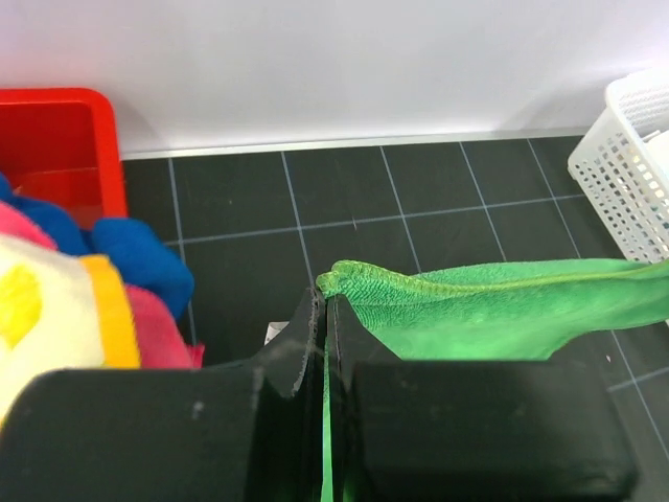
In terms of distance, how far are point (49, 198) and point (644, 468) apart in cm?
58.6

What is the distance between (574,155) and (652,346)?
0.235 metres

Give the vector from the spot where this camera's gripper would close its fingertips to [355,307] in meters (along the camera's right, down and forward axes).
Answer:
(0.011, 0.003, 0.008)

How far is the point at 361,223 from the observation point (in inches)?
15.78

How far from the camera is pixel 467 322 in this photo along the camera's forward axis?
0.206 metres

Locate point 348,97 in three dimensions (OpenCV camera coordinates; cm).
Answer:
(1.2, -14.4, 38.0)

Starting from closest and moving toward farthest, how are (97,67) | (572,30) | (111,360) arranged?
(111,360) < (97,67) < (572,30)

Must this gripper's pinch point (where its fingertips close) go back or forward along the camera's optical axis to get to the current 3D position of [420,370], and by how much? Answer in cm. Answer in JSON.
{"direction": "back", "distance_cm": 11.6}

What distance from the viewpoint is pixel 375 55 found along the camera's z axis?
13.43 inches

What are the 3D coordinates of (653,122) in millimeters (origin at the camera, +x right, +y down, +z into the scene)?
(433, -177, 552)

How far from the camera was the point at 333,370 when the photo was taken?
0.080m

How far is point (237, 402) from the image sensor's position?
0.032 metres

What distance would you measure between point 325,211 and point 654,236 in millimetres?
360

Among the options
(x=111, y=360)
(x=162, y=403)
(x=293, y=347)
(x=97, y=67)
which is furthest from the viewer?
(x=97, y=67)

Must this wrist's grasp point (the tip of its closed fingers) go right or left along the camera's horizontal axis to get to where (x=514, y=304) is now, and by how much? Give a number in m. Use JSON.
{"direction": "right", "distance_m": 0.098}

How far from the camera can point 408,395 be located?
0.106 feet

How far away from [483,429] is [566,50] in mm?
482

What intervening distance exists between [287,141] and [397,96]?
11.6 cm

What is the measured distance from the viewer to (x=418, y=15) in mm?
313

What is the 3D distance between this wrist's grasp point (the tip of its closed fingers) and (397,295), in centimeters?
3.3

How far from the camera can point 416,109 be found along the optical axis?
0.426m

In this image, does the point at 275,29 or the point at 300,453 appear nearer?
the point at 300,453

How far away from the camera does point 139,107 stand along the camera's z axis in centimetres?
32.2

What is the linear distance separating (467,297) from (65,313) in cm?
18.6

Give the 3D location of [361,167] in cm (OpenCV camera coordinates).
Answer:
(2.7, -8.8, 42.5)

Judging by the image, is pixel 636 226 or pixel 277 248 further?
pixel 636 226
